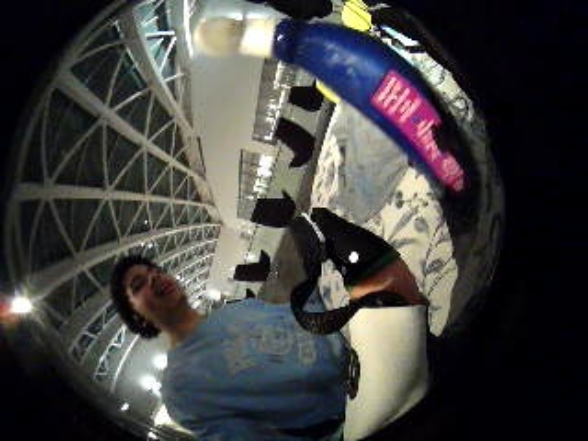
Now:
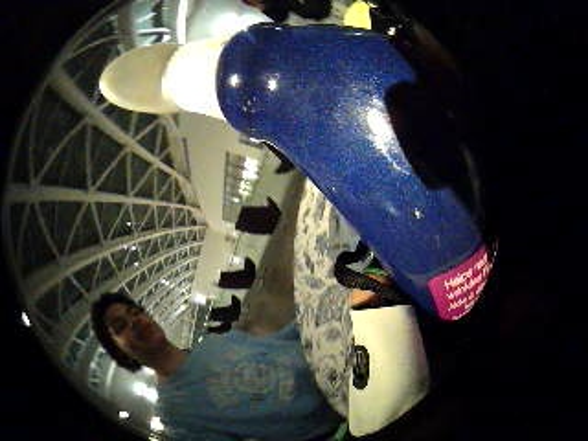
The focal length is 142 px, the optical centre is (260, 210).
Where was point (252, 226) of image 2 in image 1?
[267, 219]
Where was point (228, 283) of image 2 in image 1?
[243, 277]
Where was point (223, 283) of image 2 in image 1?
[237, 277]
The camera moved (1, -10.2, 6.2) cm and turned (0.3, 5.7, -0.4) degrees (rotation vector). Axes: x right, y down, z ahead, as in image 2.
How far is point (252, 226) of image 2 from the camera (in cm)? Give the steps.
Match in image 1: (267, 219)
Lens distortion: small
Without the rotation = (267, 219) rotated by (-0.3, -5.7, 0.4) degrees = (253, 220)
Shift in y = 220 - 226 = -6 px, too small to triangulate
Estimated depth ~ 260.2 cm
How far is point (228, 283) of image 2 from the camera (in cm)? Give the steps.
Match in image 1: (243, 277)
Lens distortion: too large to triangulate
Estimated depth ~ 298.9 cm
